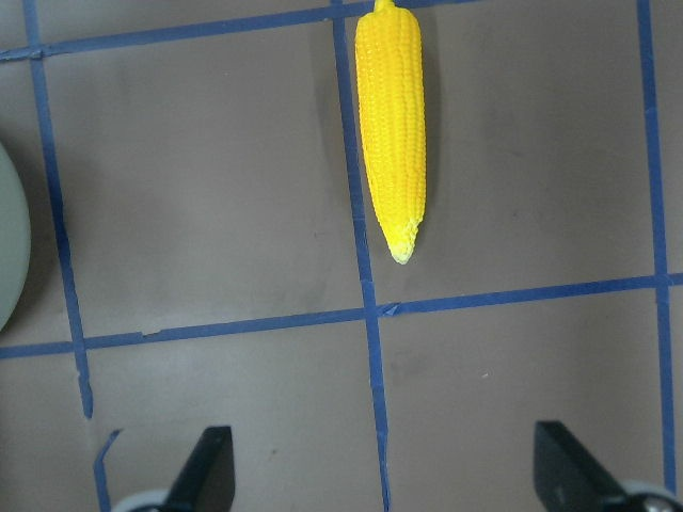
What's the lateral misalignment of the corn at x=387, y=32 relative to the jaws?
Right 0.016 metres.
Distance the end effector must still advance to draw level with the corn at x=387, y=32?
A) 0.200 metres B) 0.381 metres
A
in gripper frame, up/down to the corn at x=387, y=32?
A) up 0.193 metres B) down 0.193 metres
A
